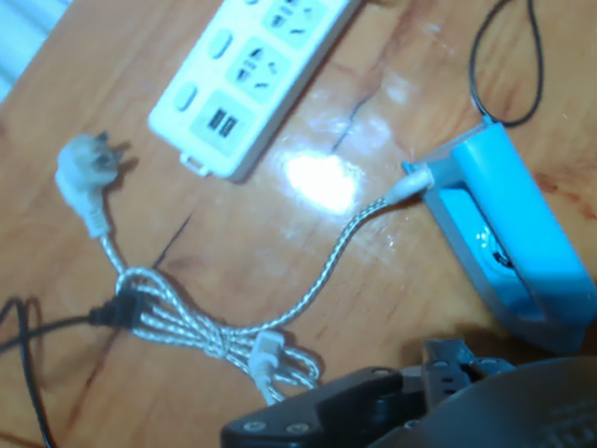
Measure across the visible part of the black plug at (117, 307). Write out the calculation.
True size ≈ 2.3 cm
Opposite edges: (115, 327), (119, 293)
Size in the image = √((119 - 115)² + (327 - 293)²) = 34 px
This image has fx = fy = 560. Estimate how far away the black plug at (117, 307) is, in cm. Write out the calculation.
Distance from the camera = focal length × true size / size in the image = 560 × 2.3 / 34 = 37.9 cm
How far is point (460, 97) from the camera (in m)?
0.395
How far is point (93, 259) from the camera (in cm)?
41.9
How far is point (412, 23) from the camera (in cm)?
39.7
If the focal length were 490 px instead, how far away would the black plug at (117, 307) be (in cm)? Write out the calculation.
Distance from the camera = focal length × true size / size in the image = 490 × 2.3 / 34 = 33.1 cm
